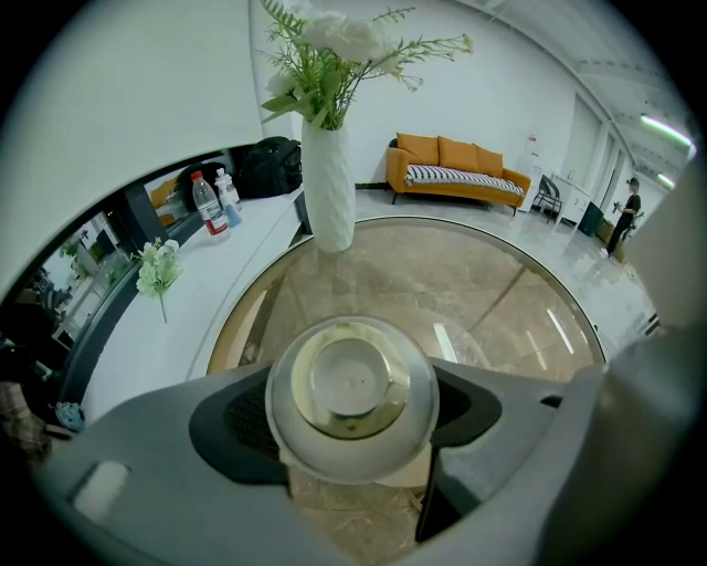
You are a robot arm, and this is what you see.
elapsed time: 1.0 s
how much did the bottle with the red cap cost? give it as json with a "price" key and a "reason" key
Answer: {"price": null, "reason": "can't tell the price from a photo"}
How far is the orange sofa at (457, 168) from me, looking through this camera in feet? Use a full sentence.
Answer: In camera coordinates, the orange sofa at (457, 168) has a depth of 5.0 ft.
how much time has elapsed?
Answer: 1.0 s has elapsed.
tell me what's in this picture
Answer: a fisheye view from a gripper holding a round cup-like object over a glass table, with a vase of flowers, bottles on a white counter, a couch by the wall and a person off to the right.
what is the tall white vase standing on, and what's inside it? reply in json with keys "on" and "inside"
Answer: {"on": "round glass table", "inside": "white flowers and greenery"}
